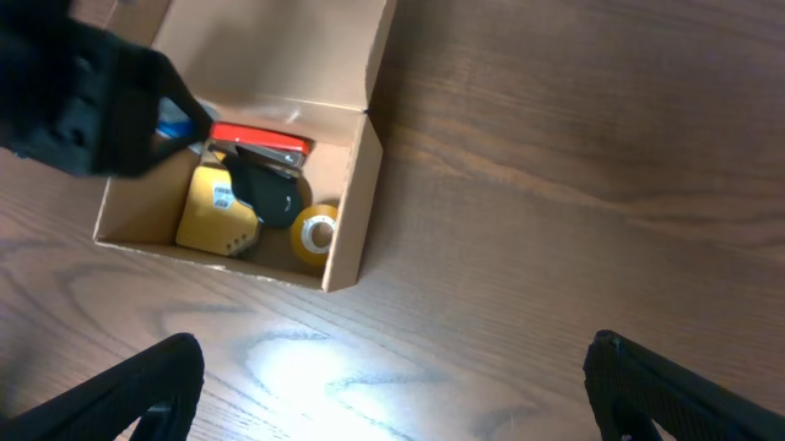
The white barcode label lies at roughly 38.4 cm from the camera.
The distance from the fingertips to the yellow roll seen at (320, 214) is 28.2 cm.
The lateral correction needed for the white barcode label is to the left.
